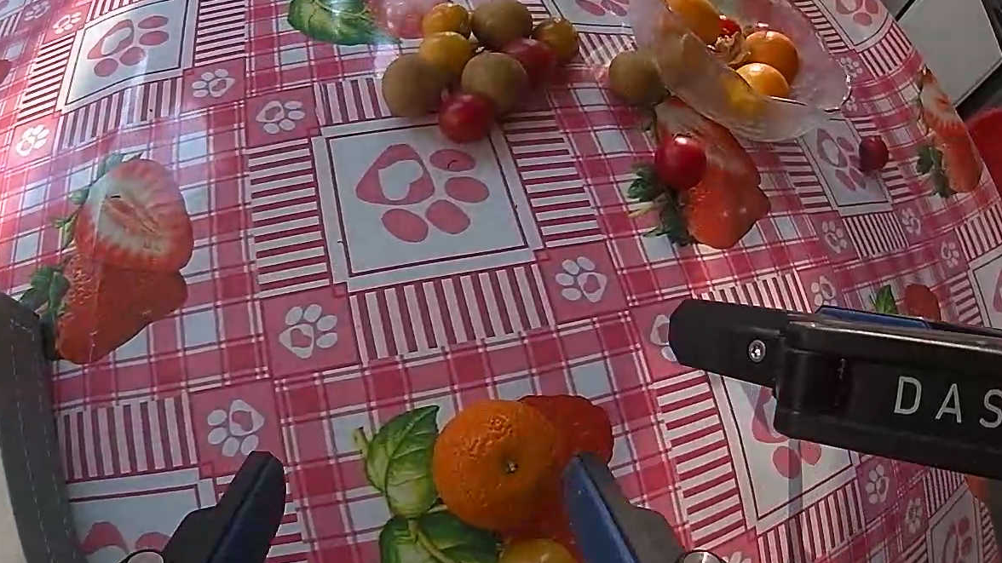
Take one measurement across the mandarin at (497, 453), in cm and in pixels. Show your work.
Physical size ≈ 3.6 cm
Edges: (490, 528), (503, 400)
Size in the image = sqrt((503 - 490)^2 + (528 - 400)^2) = 129 px
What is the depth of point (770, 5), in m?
0.21
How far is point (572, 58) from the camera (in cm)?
22.2
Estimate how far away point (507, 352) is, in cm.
17.5
